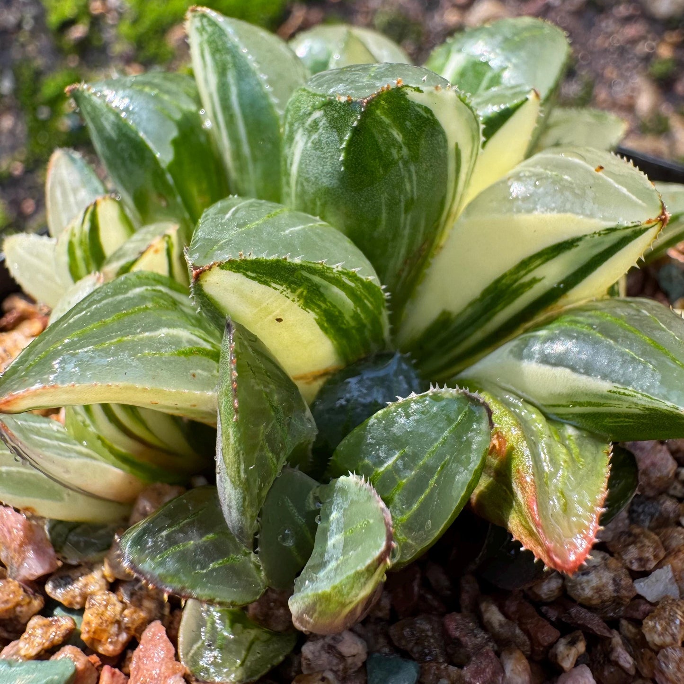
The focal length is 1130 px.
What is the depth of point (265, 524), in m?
0.12
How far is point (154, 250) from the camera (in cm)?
13.6
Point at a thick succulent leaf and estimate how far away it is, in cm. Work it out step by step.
Pixel: (531, 252)
Edge pixels: (404, 349), (640, 172)
Apparent span = sqrt((640 - 404)^2 + (349 - 172)^2) = 295 px
Actual span ≈ 3.4 cm
Depth = focal length * actual span / apparent span = 1130 * 3.4 / 295 = 13.0 cm
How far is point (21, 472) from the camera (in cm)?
13.3
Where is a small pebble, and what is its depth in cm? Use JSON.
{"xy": [658, 585], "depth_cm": 13.5}
